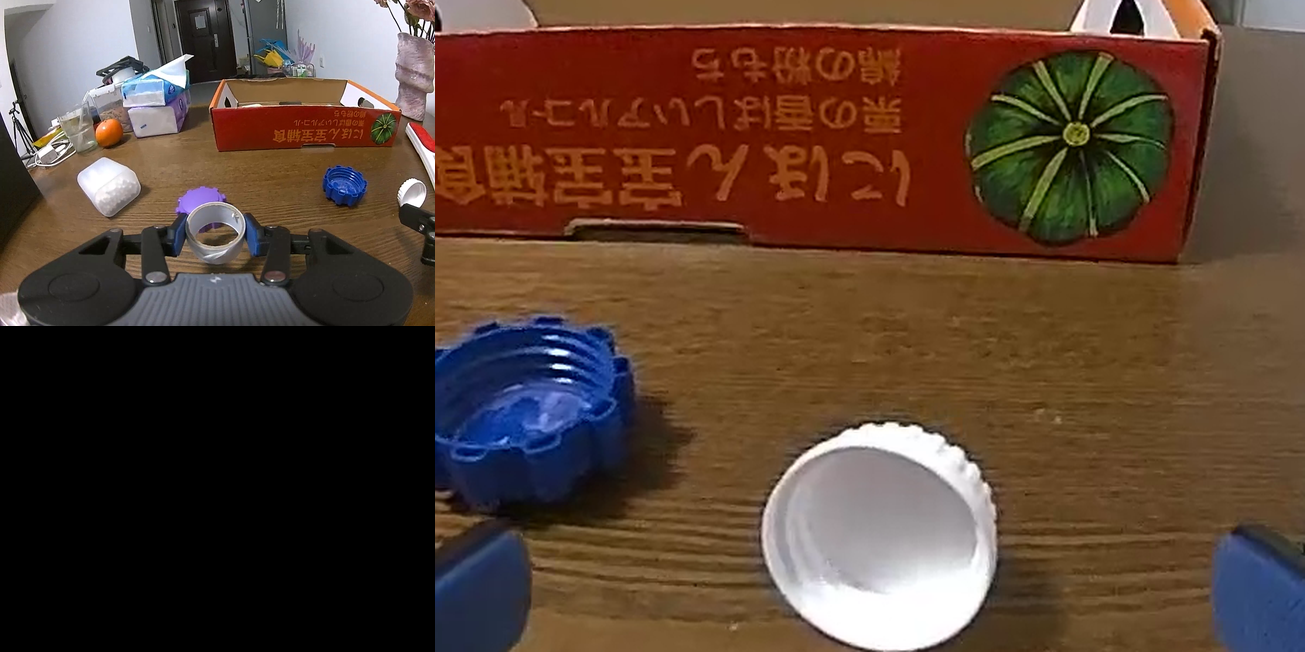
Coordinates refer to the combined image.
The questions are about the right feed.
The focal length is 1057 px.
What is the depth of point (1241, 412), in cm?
24.6
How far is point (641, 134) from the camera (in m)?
0.304
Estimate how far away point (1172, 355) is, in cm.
26.8
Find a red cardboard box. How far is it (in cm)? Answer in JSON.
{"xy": [718, 169], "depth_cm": 30.8}
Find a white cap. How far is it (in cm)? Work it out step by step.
Location: (880, 537)
Edge pixels: (761, 539), (997, 539)
Size in the image = 997 - 761 = 236 px
Real size ≈ 4.2 cm
Distance from the camera = focal length * real size / size in the image = 1057 * 4.2 / 236 = 18.8 cm
